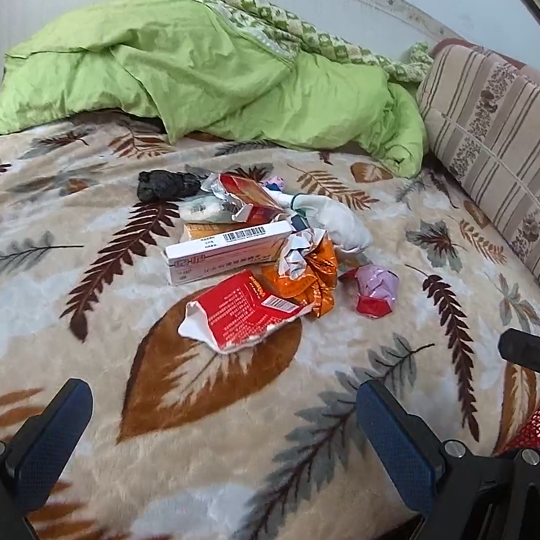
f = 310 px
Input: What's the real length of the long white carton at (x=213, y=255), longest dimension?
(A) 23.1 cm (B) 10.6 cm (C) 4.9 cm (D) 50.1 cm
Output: (B) 10.6 cm
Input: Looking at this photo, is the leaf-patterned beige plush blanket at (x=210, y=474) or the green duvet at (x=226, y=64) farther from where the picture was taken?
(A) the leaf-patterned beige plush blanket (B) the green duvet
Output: (B) the green duvet
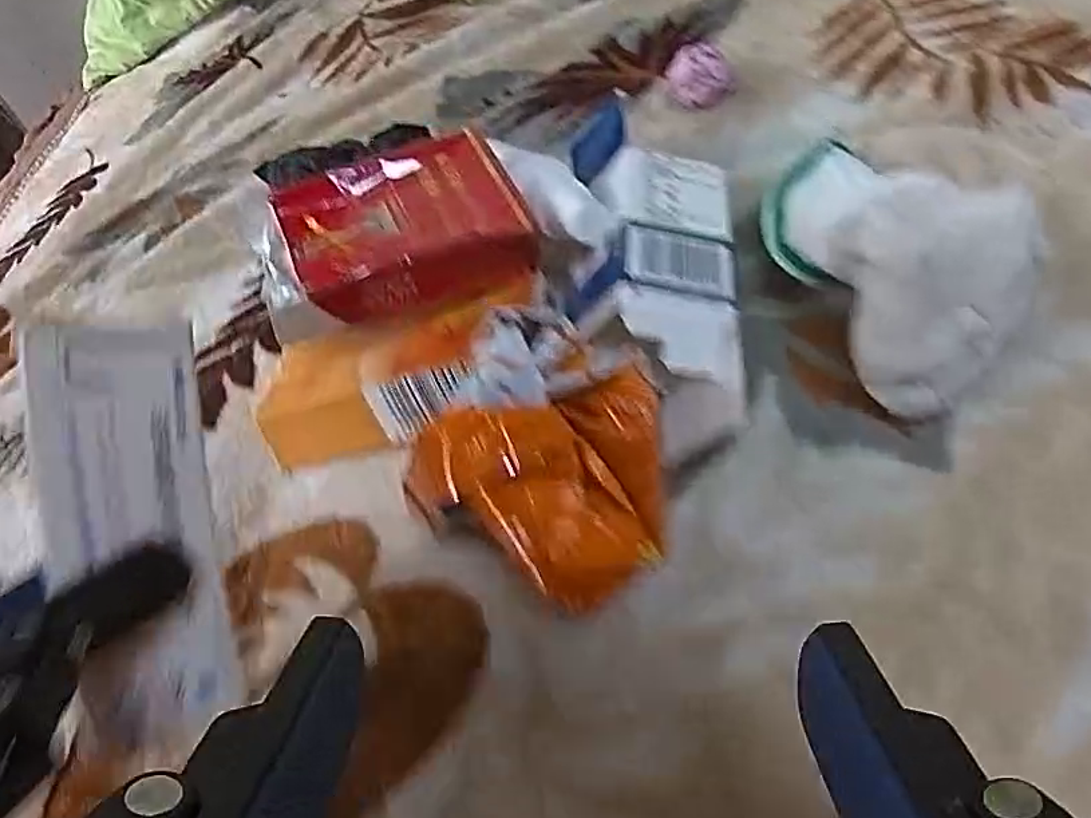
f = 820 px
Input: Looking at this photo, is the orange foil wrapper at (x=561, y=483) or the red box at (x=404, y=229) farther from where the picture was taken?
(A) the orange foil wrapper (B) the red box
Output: (B) the red box
